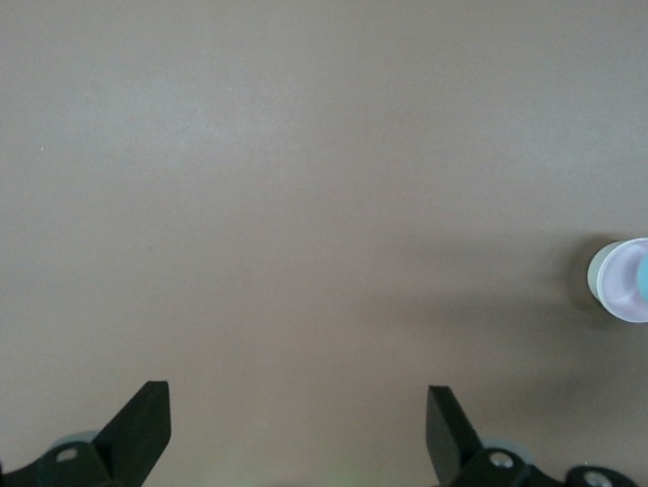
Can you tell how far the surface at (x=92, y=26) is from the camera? 23.8 in.
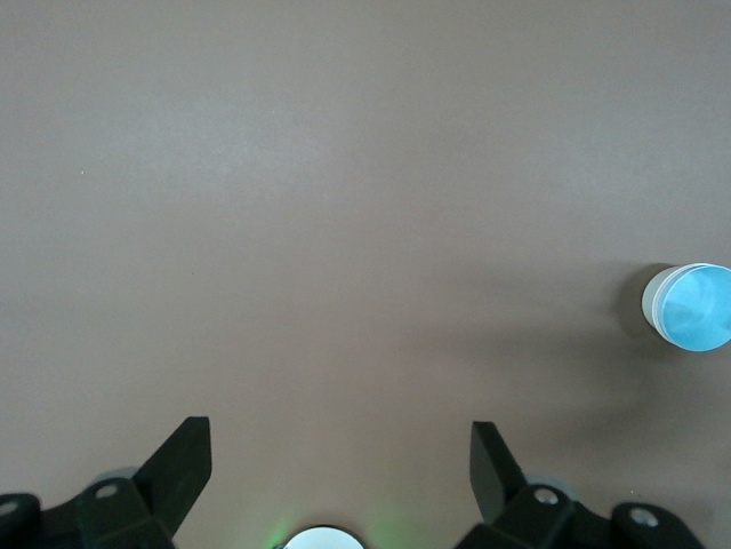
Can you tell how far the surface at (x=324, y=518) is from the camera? 27.8 in.
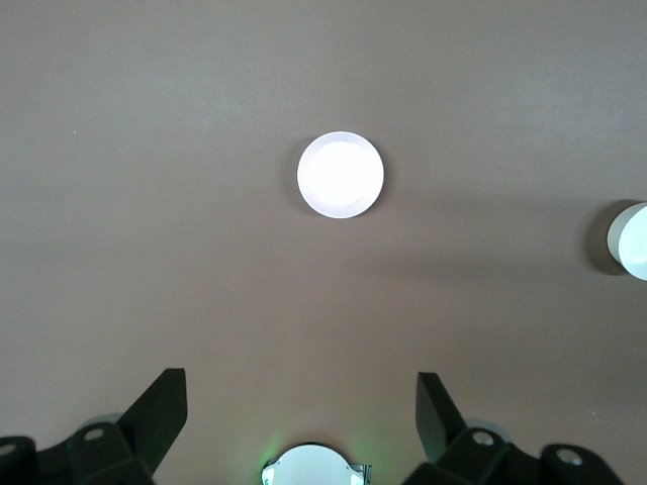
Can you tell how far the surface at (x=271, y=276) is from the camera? 24.8 in.
